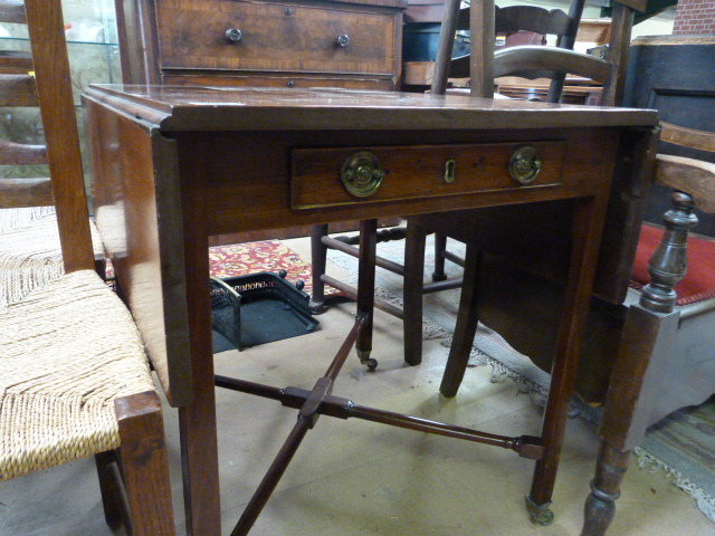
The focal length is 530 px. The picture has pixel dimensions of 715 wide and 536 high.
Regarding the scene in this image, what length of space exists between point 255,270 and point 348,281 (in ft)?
1.37

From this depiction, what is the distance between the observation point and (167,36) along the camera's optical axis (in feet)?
6.41

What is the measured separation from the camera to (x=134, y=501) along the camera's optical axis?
554 millimetres

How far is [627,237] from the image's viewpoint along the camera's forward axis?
866mm

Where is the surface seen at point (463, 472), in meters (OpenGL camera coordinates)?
(0.24, -0.46, -1.20)

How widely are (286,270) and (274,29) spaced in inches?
38.7

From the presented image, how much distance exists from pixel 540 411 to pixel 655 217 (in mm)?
1044

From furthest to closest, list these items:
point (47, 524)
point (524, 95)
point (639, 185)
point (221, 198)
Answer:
point (524, 95) → point (47, 524) → point (639, 185) → point (221, 198)

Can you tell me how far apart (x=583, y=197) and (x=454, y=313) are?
1.21 metres

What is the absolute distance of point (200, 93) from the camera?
0.80 metres

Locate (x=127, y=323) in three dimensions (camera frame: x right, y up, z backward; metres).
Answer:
(-0.31, -0.08, -0.73)

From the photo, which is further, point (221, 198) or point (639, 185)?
point (639, 185)

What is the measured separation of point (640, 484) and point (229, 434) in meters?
0.95

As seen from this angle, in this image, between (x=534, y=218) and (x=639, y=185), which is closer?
(x=639, y=185)

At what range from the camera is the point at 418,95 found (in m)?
1.15

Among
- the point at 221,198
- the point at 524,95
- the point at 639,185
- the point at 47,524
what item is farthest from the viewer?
the point at 524,95

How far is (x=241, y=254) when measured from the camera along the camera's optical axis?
2.56 meters

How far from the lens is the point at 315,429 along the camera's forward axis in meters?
1.34

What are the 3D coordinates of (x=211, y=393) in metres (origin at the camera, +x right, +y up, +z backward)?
(-0.17, -0.15, -0.63)

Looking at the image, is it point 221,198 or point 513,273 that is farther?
point 513,273

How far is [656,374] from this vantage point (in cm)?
89

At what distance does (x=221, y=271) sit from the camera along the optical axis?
7.50 feet

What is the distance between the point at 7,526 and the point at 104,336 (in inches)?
23.9
